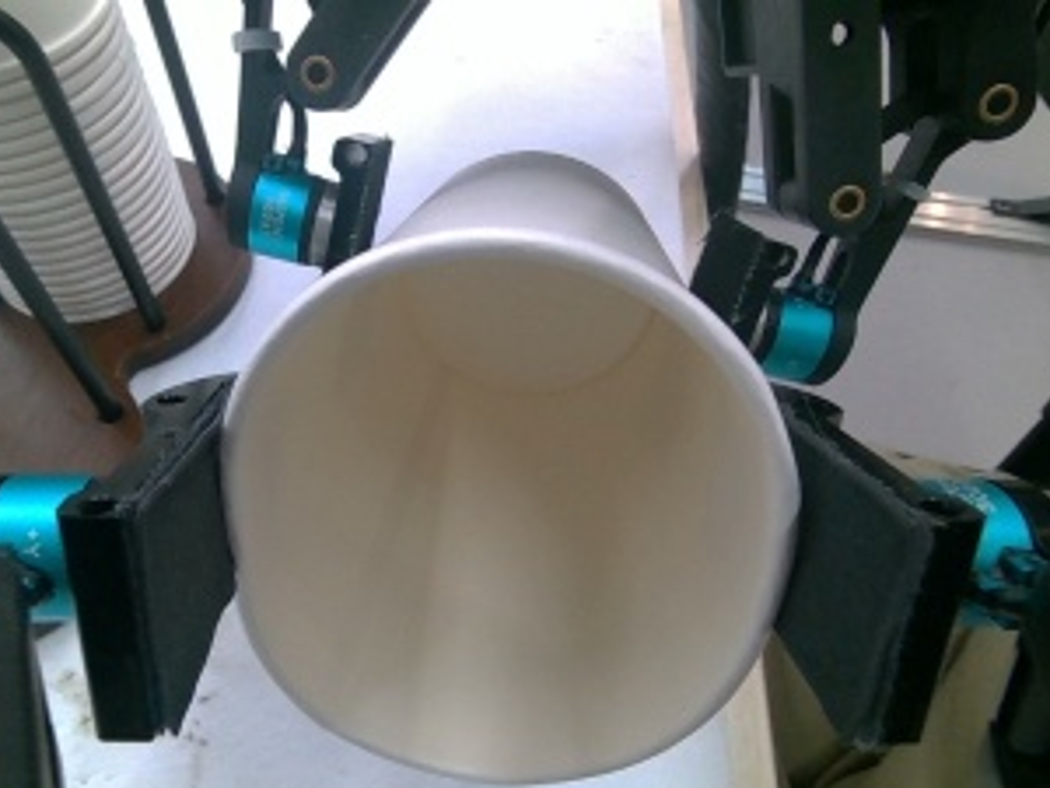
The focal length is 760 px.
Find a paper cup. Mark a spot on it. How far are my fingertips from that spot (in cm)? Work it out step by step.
Where the fingertips would meet: pixel (478, 470), depth ≈ 11.4 cm
Paper cup: pixel (512, 509), depth ≈ 14.0 cm
Forward = object depth - fingertip depth = 14.0 - 11.4 = 2.6 cm
Right of the fingertips ≈ 0.9 cm
Down from the fingertips ≈ 0.9 cm
Straight-line distance = √(forward² + right² + down²) = √(2.6² + 0.9² + 0.9²) = 2.9 cm
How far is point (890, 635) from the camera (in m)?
0.067
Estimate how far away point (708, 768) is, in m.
0.201
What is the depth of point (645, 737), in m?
0.090
